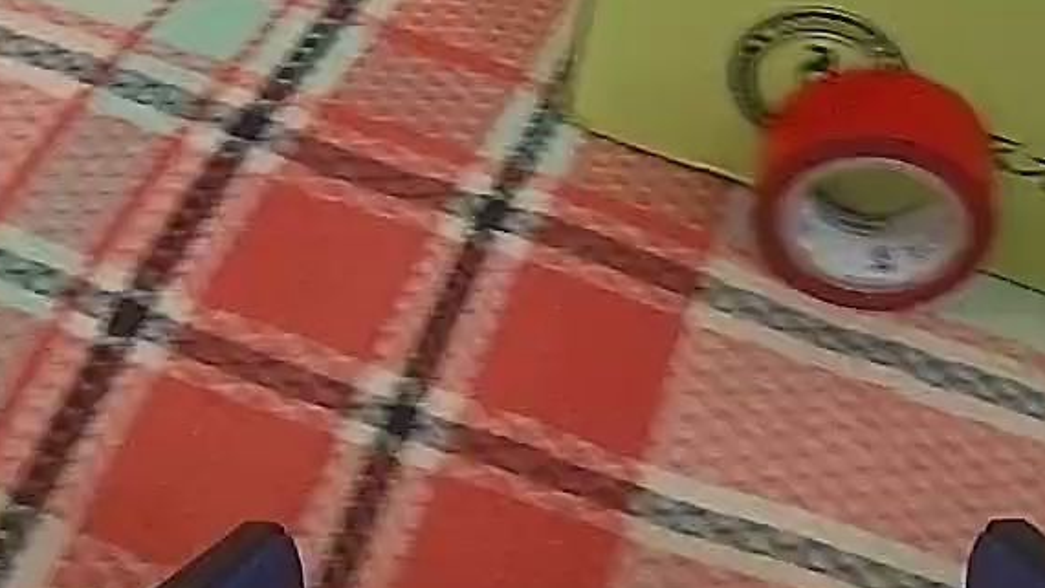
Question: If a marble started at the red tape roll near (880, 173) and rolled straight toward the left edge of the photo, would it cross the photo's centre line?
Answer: yes

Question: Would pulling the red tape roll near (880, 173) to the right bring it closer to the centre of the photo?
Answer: no

